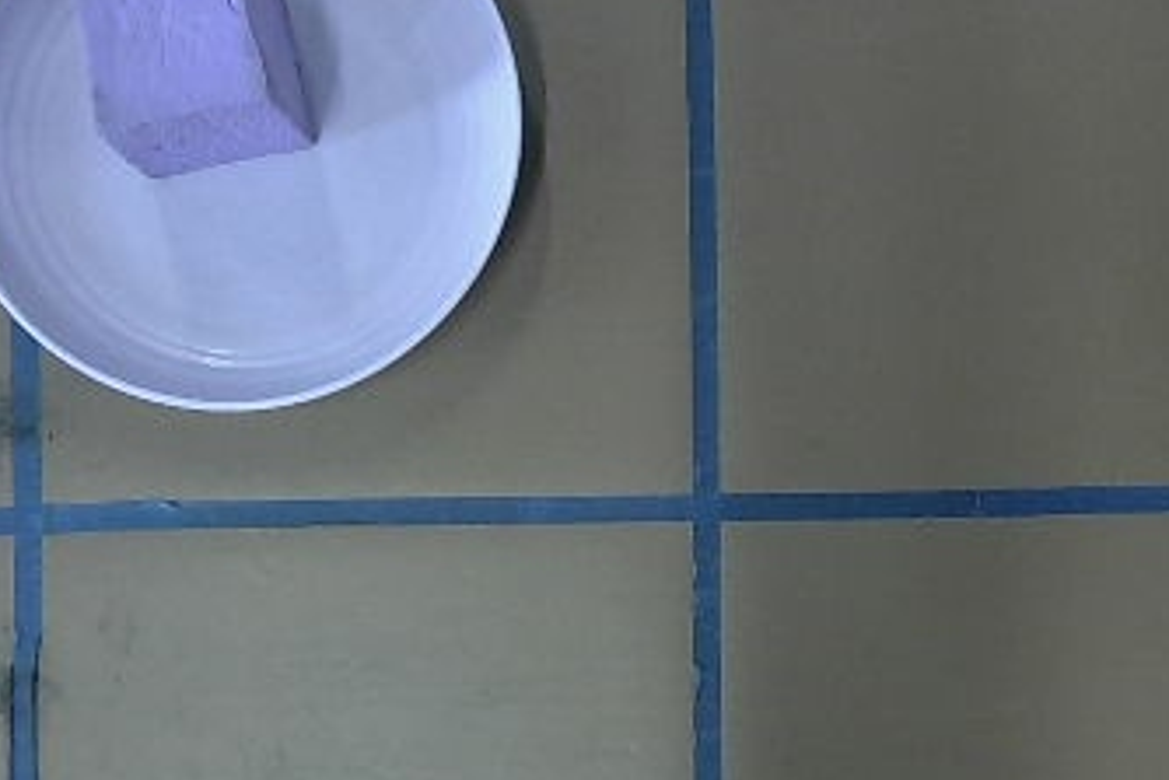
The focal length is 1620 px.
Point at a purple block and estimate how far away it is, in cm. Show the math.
Location: (183, 19)
Edge pixels: (89, 67), (288, 27)
Size in the image = √((288 − 89)² + (67 − 27)²) = 203 px
Actual size ≈ 6.7 cm
Distance from the camera = focal length × actual size ÷ size in the image = 1620 × 6.7 ÷ 203 = 53.5 cm
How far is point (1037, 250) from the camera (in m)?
0.59
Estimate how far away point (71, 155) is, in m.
0.57
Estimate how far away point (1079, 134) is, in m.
0.59
